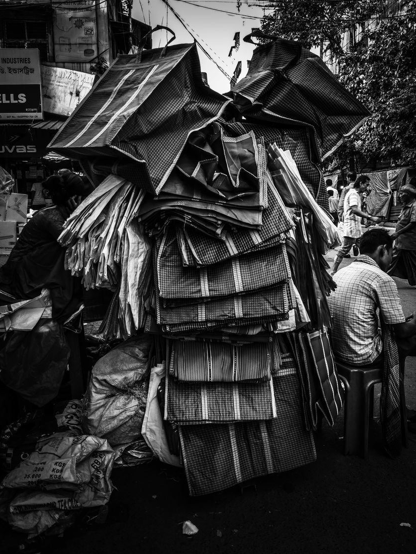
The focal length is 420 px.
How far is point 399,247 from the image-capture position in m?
6.92

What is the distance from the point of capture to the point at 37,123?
1080 cm

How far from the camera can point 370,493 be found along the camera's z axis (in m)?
2.39

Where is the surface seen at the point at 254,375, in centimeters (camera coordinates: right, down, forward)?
(25, 54, 234)

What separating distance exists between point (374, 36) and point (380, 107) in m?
2.61

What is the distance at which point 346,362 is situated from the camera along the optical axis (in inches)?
109

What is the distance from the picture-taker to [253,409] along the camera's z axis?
2.36 m

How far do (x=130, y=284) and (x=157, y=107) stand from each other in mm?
955

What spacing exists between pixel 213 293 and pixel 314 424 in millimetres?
1016

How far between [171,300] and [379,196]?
18.1m

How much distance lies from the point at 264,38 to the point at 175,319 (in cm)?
201

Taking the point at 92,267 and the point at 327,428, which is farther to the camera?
the point at 327,428

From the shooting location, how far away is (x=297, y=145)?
2.68 m

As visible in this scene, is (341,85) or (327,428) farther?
(327,428)

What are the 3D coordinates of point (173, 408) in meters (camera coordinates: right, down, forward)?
(-0.19, 0.72, 2.34)

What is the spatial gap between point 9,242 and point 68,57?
1030 cm

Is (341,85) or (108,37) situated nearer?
(341,85)

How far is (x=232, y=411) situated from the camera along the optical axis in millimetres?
2336

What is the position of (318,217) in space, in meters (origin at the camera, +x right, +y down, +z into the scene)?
(0.66, -0.35, 2.48)

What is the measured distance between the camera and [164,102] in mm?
2274

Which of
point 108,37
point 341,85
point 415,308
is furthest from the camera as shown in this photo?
point 108,37

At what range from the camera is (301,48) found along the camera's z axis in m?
2.62

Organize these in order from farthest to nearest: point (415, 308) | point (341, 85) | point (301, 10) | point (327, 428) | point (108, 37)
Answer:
point (301, 10) → point (108, 37) → point (415, 308) → point (327, 428) → point (341, 85)
